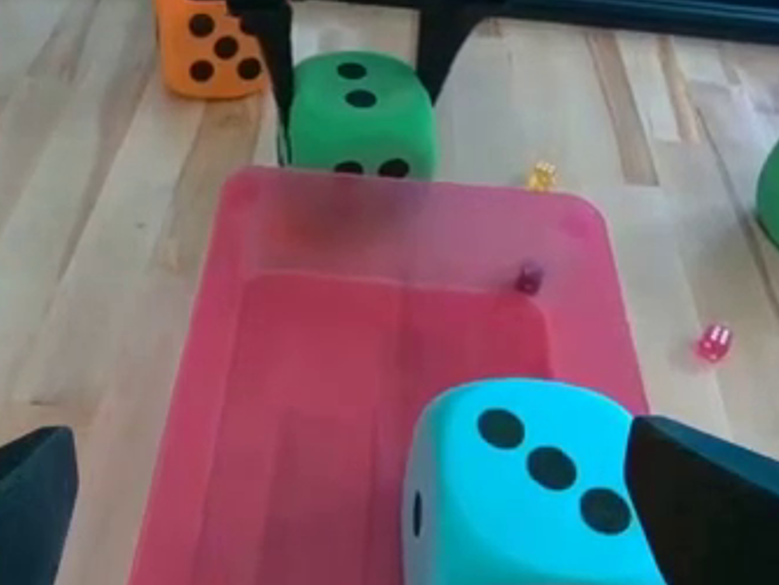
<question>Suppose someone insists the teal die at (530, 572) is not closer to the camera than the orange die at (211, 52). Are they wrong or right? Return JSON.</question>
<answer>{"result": "wrong"}</answer>
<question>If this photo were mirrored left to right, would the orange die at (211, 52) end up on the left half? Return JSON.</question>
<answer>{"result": "no"}</answer>
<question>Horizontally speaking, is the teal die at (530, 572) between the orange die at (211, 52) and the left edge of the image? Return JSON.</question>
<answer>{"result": "no"}</answer>
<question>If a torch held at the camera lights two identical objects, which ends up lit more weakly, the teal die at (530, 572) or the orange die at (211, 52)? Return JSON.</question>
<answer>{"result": "the orange die"}</answer>
